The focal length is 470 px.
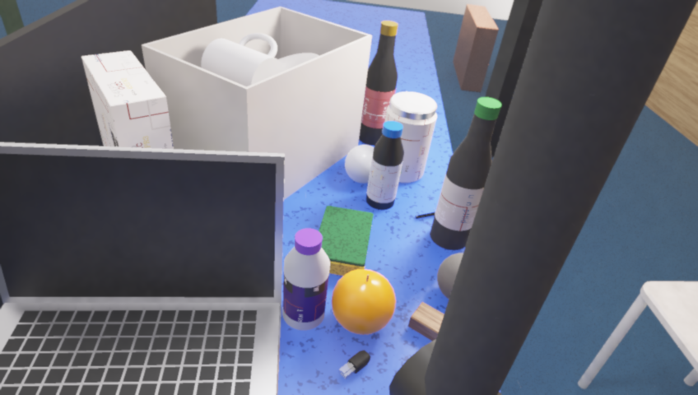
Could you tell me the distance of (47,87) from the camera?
34.45 inches

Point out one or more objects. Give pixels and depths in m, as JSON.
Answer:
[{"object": "bottle", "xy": [305, 281], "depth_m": 0.525}, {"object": "plug", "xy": [355, 364], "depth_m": 0.531}, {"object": "jar", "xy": [414, 131], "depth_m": 0.778}]

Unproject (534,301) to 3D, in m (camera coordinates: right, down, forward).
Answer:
(0.103, 0.058, 0.263)

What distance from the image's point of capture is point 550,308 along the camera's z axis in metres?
1.778

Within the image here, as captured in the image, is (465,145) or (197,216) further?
(465,145)

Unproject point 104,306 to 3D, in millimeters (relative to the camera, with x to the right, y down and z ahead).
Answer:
(-289, 129, 562)

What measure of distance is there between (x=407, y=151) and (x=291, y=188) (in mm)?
203

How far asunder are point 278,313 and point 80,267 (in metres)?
0.233

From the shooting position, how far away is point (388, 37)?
2.713 feet

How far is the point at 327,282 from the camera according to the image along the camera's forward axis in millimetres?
552

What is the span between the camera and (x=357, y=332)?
1.823 ft

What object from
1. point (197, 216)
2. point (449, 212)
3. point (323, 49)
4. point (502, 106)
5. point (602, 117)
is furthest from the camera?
point (502, 106)

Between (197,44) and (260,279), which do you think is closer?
(260,279)

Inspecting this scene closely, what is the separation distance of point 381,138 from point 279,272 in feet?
0.885

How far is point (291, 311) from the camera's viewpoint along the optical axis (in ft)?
1.841

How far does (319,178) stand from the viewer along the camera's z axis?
833 millimetres

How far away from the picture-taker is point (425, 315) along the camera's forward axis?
587mm

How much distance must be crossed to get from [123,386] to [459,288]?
0.384m
